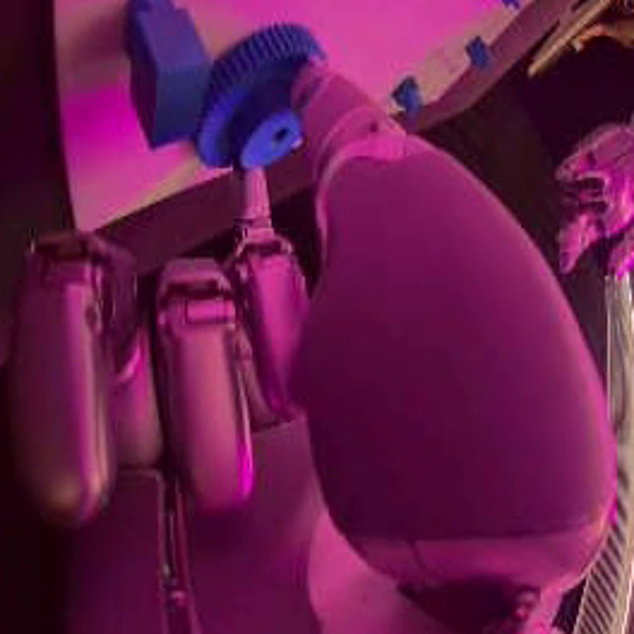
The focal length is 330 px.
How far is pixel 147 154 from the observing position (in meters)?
0.108

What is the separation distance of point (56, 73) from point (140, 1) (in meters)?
0.027

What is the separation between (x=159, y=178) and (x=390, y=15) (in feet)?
0.413

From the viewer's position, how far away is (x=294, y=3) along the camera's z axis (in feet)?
0.280

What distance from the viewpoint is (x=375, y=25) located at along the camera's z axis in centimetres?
12.5

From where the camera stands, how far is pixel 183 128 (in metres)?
0.067

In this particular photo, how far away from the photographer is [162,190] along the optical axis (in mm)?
138

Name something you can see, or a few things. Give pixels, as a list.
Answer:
- blue gear (262, 92)

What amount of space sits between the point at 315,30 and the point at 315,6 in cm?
1.3

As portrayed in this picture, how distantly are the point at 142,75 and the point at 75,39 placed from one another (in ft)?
0.068

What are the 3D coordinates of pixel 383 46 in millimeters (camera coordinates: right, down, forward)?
(36, -118, 149)

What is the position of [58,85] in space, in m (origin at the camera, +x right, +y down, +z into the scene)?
(-0.067, -0.042, 0.057)

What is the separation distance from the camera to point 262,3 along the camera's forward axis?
7.8cm

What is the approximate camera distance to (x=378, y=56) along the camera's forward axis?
157mm

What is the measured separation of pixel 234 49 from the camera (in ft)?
0.302
